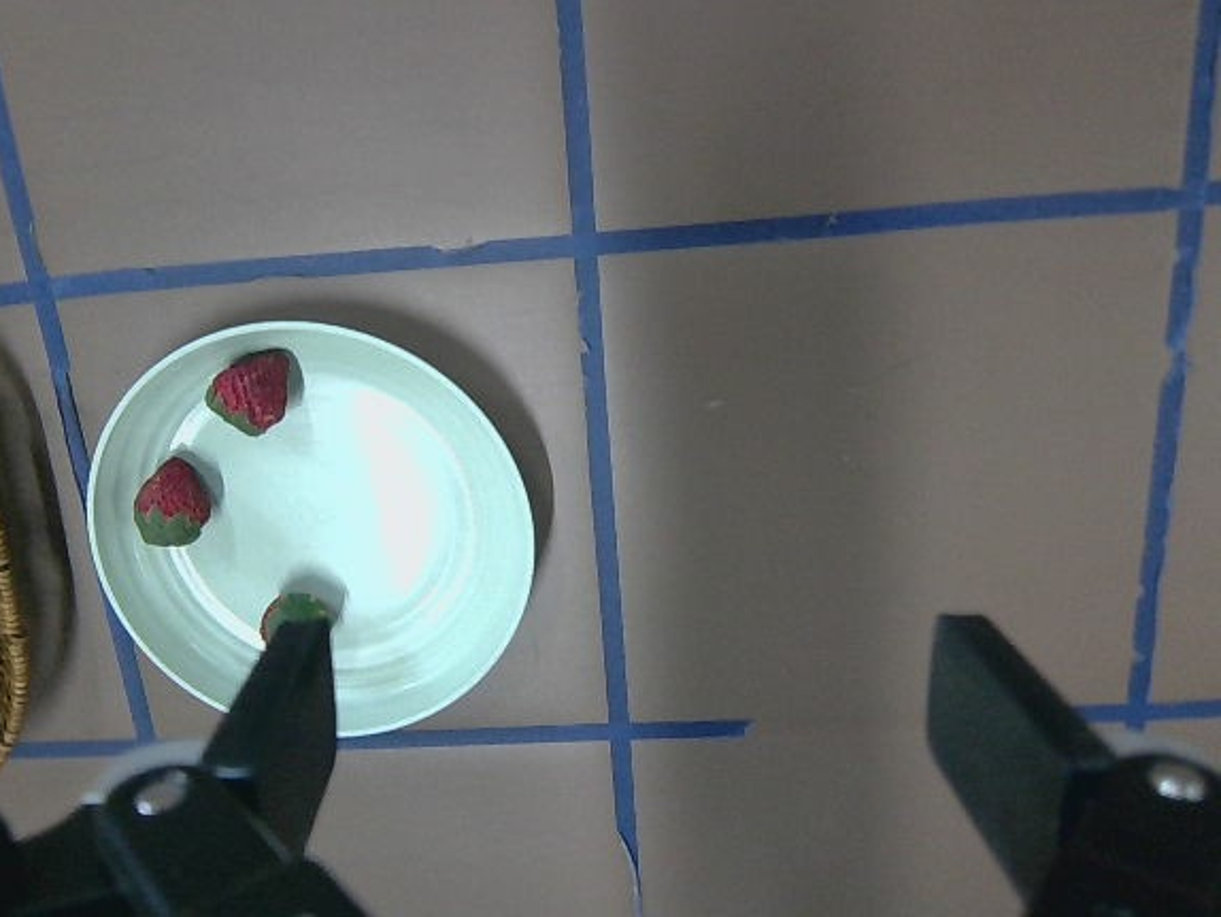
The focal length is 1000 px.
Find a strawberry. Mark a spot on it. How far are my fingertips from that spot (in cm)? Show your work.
Where the fingertips would meet: at (627, 645), depth ≈ 15.9 cm
Strawberry: at (169, 503), depth ≈ 42.5 cm
Forward = object depth − fingertip depth = 42.5 − 15.9 = 26.6 cm
Right of the fingertips ≈ -17.7 cm
Down from the fingertips ≈ 0.4 cm
Straight-line distance = √(forward² + right² + down²) = √(26.6² + (-17.7)² + 0.4²) = 32.0 cm
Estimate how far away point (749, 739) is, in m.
0.472
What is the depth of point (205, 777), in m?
0.105
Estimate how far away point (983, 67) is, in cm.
38.0
